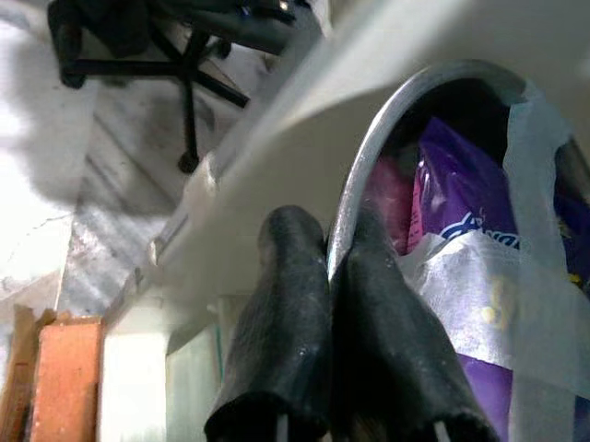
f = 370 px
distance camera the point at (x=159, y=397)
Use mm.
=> 521 mm.
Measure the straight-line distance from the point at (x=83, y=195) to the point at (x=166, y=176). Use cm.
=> 19.5 cm.
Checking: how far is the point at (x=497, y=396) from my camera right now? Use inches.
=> 3.8 in.
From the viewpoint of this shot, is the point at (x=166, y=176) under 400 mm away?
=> No.
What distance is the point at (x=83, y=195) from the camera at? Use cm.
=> 82.4 cm.
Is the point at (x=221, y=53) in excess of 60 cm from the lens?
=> Yes.
